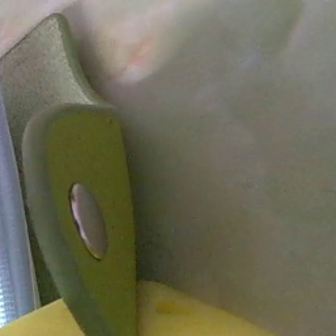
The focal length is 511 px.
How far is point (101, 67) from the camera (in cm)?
11.2
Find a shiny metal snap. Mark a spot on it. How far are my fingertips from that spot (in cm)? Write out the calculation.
Where the fingertips would meet: at (127, 311), depth ~ 9.3 cm
Shiny metal snap: at (89, 218), depth ~ 7.2 cm
Forward = object depth - fingertip depth = 7.2 - 9.3 = -2.1 cm
Right of the fingertips ~ -0.6 cm
Down from the fingertips ~ -2.1 cm
Distance = sqrt(forward**2 + right**2 + down**2) = sqrt((-2.1)**2 + (-0.6)**2 + (-2.1)**2) = 3.0 cm
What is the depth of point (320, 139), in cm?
7.6
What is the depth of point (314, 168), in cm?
7.6
